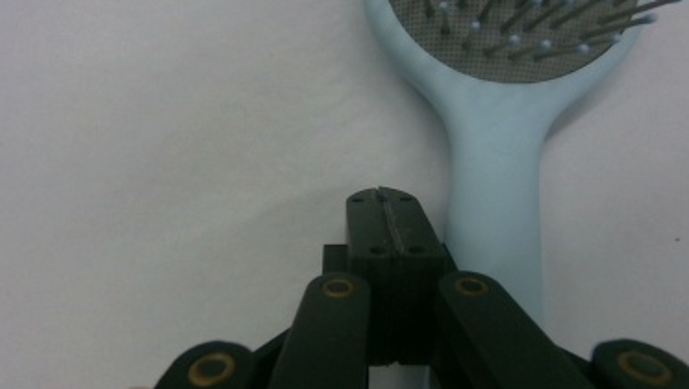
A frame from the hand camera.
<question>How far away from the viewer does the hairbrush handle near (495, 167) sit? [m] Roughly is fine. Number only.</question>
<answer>0.08</answer>
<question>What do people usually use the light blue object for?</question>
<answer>It is used for brushing and detangling hair.</answer>
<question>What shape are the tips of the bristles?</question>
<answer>Small and rounded, like beads</answer>
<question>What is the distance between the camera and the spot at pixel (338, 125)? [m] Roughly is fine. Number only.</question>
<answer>0.11</answer>
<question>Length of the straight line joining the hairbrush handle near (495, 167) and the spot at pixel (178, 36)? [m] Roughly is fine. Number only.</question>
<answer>0.10</answer>
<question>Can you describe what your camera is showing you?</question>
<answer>My black gripper is in front of a light blue hairbrush lying on a plain, pale surface.</answer>
